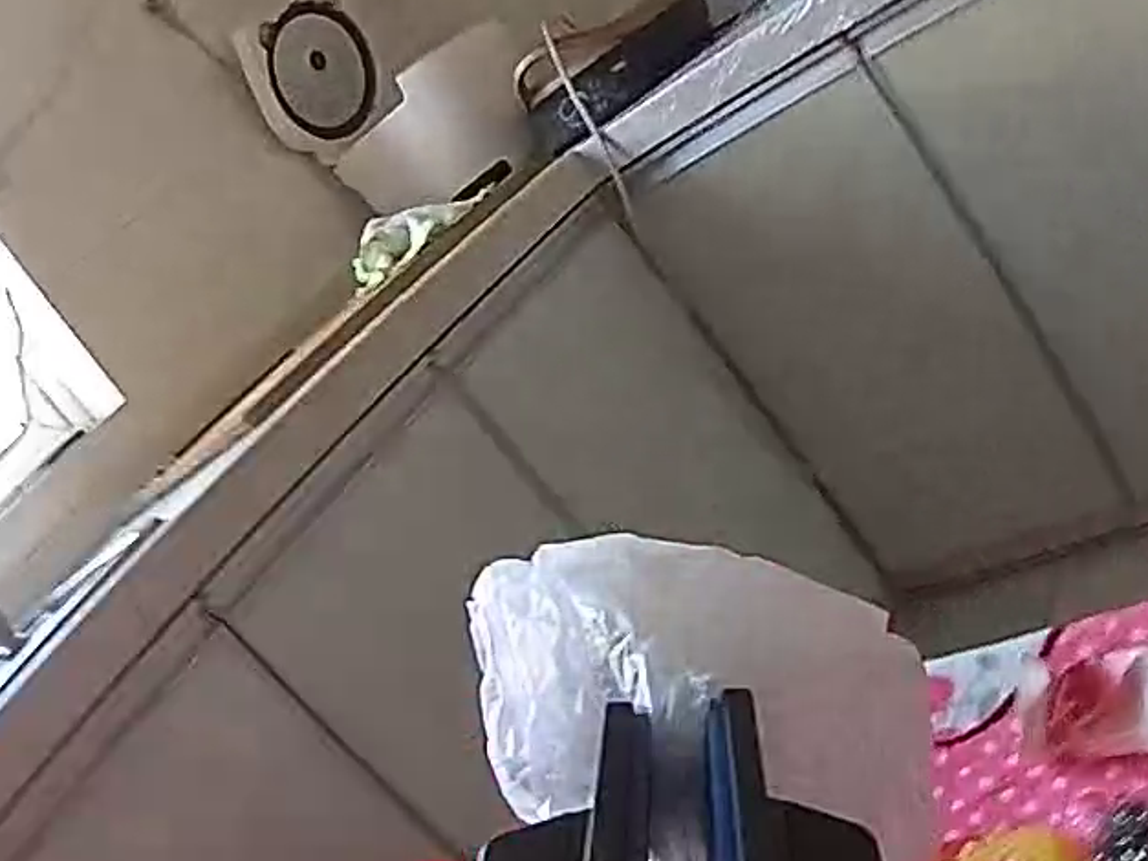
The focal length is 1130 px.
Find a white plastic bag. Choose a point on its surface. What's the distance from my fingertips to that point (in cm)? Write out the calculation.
Where the fingertips would meet: at (680, 753), depth ≈ 12.9 cm
White plastic bag: at (579, 625), depth ≈ 13.9 cm
Forward = object depth - fingertip depth = 13.9 - 12.9 = 1.0 cm
Right of the fingertips ≈ -1.3 cm
Down from the fingertips ≈ -1.4 cm
Total distance = √(forward² + right² + down²) = √(1.0² + (-1.3)² + (-1.4)²) = 2.2 cm
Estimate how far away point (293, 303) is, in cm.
162.8
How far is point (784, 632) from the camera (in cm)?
13.7
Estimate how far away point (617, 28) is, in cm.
139.4
